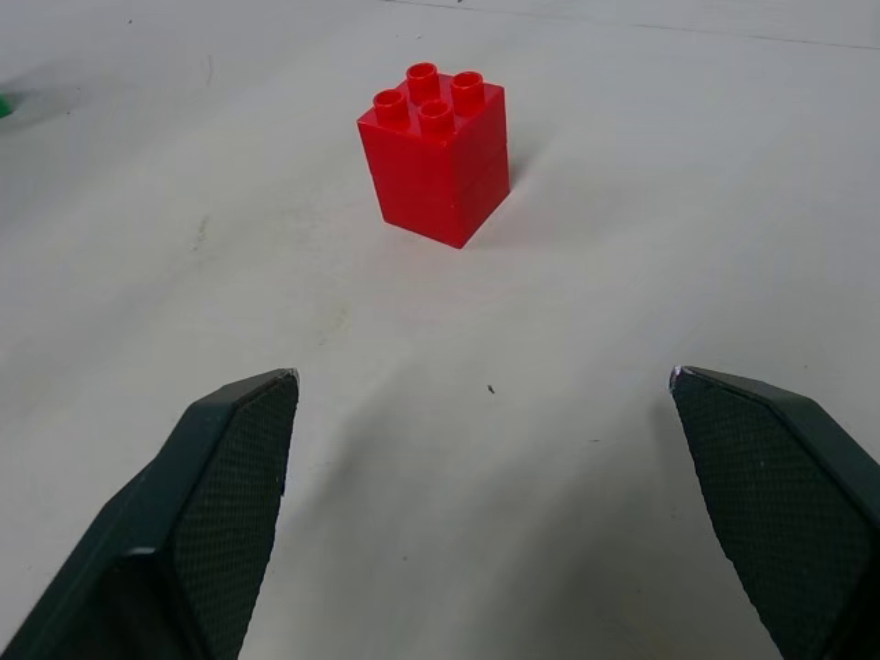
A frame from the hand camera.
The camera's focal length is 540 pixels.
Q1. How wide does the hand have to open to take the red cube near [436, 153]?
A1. About 1.7 inches.

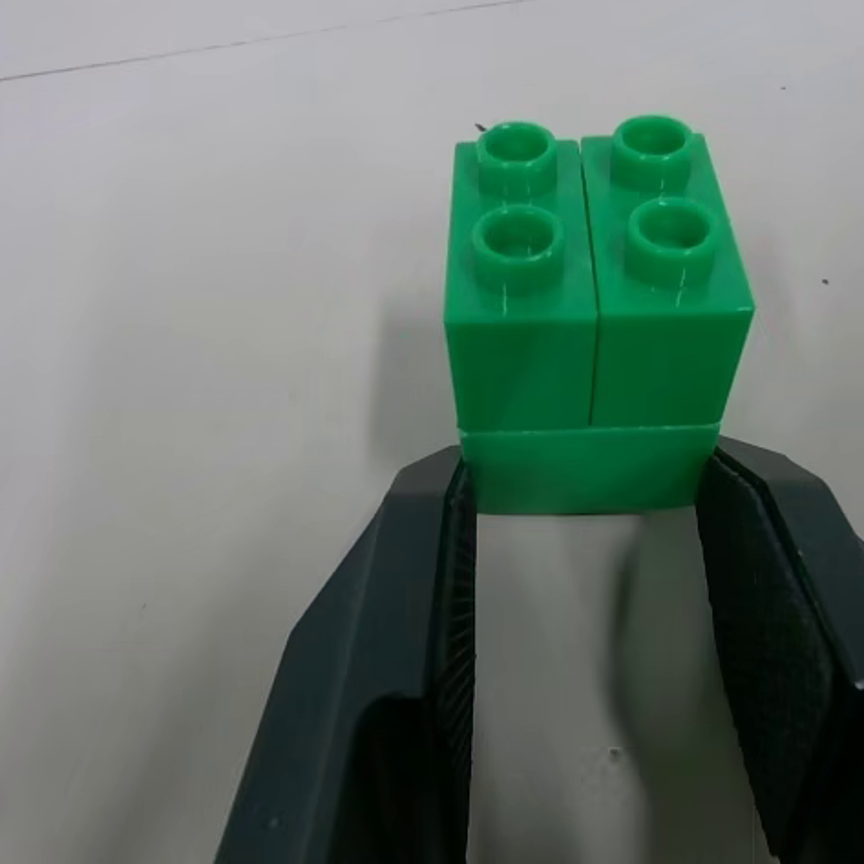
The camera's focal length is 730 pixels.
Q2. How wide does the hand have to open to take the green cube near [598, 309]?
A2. About 1.3 inches.

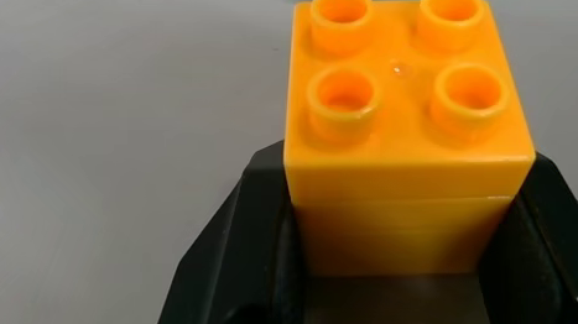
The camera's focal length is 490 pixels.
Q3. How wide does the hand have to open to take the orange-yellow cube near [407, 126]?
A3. About 1.3 inches.

